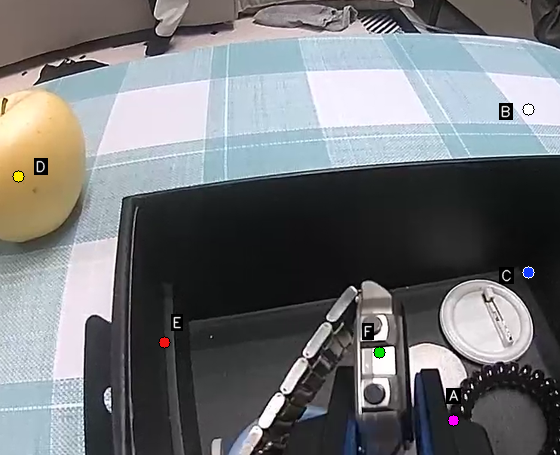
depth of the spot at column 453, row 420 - 3.4 in
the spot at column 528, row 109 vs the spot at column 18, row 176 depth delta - 4.6 in
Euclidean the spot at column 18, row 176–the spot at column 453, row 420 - 7.7 in
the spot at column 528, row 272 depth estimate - 7.6 in
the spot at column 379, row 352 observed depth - 3.6 in
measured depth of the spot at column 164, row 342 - 5.8 in
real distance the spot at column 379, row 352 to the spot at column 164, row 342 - 3.3 in
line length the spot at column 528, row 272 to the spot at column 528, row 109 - 6.7 in
